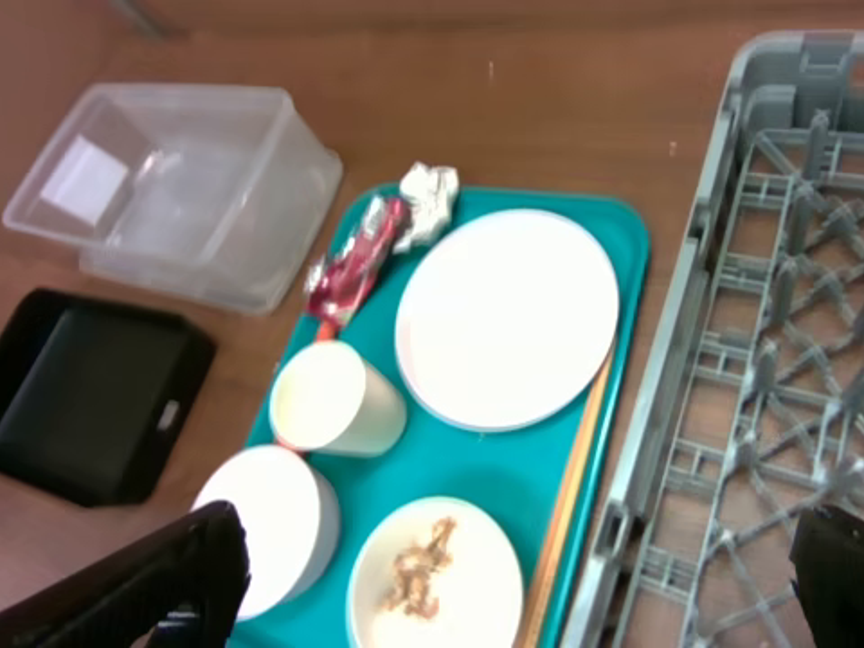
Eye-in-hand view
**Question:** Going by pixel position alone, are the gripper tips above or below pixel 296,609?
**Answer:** The gripper tips appear above pixel 296,609 in the picture.

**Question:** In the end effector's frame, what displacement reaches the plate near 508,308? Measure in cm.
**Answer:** Move the gripper 1.3 cm left, 12.3 cm down and 37.9 cm forward.

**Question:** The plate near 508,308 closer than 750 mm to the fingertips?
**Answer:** Yep

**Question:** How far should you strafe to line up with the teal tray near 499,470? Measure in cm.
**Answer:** Looks like 1.8 cm left.

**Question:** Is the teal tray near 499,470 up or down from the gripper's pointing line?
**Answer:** Shift down.

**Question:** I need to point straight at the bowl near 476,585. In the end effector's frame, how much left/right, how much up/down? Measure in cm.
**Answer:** To center the bowl near 476,585 on the tool axis, the gripper moves 3.1 cm left and 25.4 cm down.

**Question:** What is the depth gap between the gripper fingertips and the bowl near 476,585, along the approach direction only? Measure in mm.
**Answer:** Looks like 211 mm.

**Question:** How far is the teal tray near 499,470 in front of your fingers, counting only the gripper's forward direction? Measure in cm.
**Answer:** 28.3 cm from the fingertips.

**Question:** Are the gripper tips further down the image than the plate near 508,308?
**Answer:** Yep.

